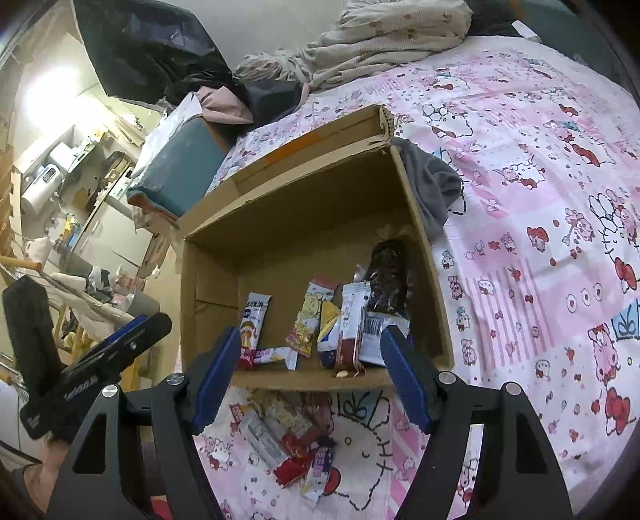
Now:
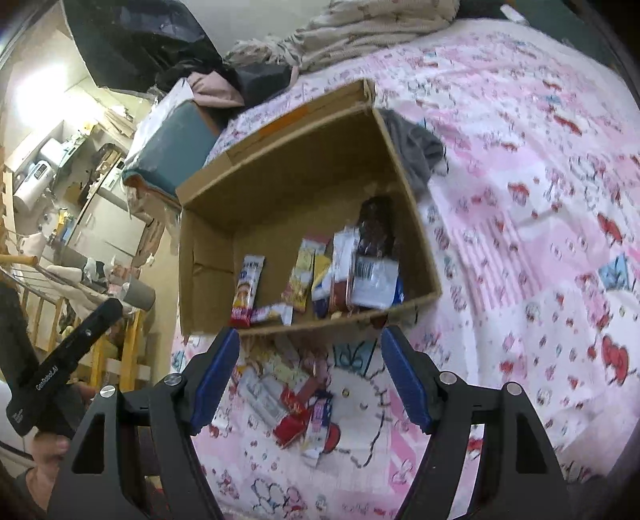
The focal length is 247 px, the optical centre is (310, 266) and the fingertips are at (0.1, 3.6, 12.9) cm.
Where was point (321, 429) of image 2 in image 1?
[322, 474]
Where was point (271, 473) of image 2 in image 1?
[271, 508]
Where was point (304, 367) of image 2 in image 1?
[307, 413]
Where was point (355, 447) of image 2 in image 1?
[355, 492]
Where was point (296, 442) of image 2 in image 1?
[296, 483]
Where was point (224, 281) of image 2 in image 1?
[228, 317]
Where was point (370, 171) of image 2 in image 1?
[383, 210]
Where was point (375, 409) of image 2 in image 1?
[377, 458]
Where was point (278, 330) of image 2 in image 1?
[282, 378]
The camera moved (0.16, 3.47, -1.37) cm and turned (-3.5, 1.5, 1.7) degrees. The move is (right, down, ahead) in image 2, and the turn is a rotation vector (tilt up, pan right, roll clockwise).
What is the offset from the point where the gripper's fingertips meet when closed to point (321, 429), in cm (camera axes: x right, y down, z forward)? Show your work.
Match in image 1: (322, 474)
Lens distortion: too large to triangulate
Estimated depth ≈ 21.2 cm
Right of the camera ≈ 1.2 cm
Down from the camera ≈ 16.6 cm
Offset = (right, down, depth) - fingertips = (1.2, 16.6, 21.2) - (0.1, 3.6, 12.9) = (1.1, 13.0, 8.3) cm
Is that point where the fingertips would close? no
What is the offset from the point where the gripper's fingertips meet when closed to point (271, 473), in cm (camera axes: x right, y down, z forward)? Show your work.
Match in image 1: (271, 508)
Lens distortion: too large to triangulate
Estimated depth ≈ 21.2 cm
Right of the camera ≈ -4.5 cm
Down from the camera ≈ 24.3 cm
Offset = (right, down, depth) - fingertips = (-4.5, 24.3, 21.2) - (0.1, 3.6, 12.9) = (-4.6, 20.7, 8.3) cm
Is that point where the fingertips would close? no
